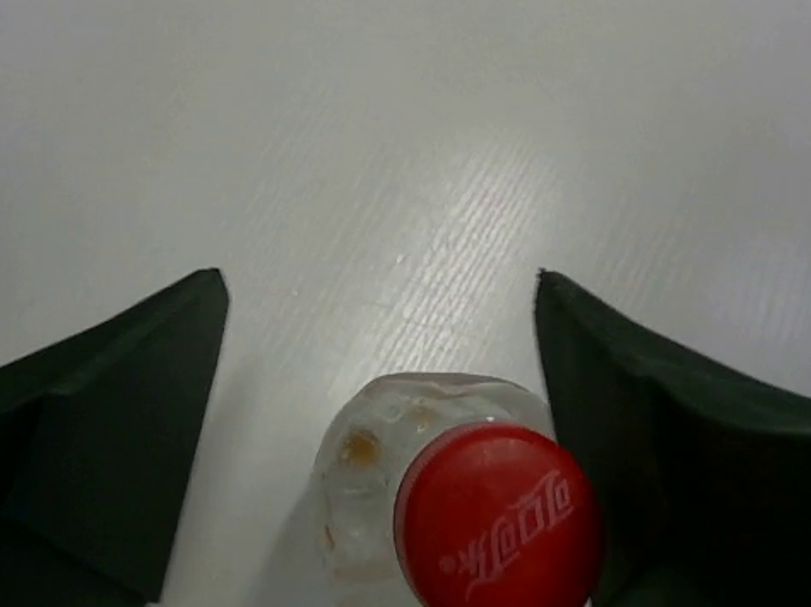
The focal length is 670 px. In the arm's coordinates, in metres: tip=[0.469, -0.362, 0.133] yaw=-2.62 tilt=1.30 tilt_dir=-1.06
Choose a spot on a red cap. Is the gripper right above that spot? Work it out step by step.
Red cap: at (497, 525)
Spot straight below the gripper: (375, 380)
Offset right in the image ≈ 0.019 m
Offset up in the image ≈ -0.048 m
Image right, in the arm's axes = (cos(yaw), sin(yaw)) = (cos(-2.62), sin(-2.62)) = (-0.867, -0.498)
Image up, in the arm's axes = (-sin(yaw), cos(yaw)) = (0.498, -0.867)
Move = offset right × image right + offset up × image up = 0.019 × (-0.867, -0.498) + (-0.048) × (0.498, -0.867) = (-0.040, 0.032) m
Goal = tip + move = (0.469, -0.362) + (-0.040, 0.032) = (0.429, -0.330) m
Length of the move = √((-0.040)² + 0.032²) = 0.051 m
Lined up (within 0.02 m)? 0.051 ≥ 0.02, so no
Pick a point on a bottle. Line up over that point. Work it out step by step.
Bottle: at (452, 505)
Spot straight below the gripper: (375, 380)
Offset right in the image ≈ 0.012 m
Offset up in the image ≈ -0.045 m
Image right, in the arm's axes = (cos(yaw), sin(yaw)) = (cos(-2.62), sin(-2.62)) = (-0.867, -0.498)
Image up, in the arm's axes = (-sin(yaw), cos(yaw)) = (0.498, -0.867)
Move = offset right × image right + offset up × image up = 0.012 × (-0.867, -0.498) + (-0.045) × (0.498, -0.867) = (-0.033, 0.033) m
Goal = tip + move = (0.469, -0.362) + (-0.033, 0.033) = (0.436, -0.329) m
Length of the move = √((-0.033)² + 0.033²) = 0.047 m
Lined up before the move (within 0.02 m)? 0.047 ≥ 0.02, so no
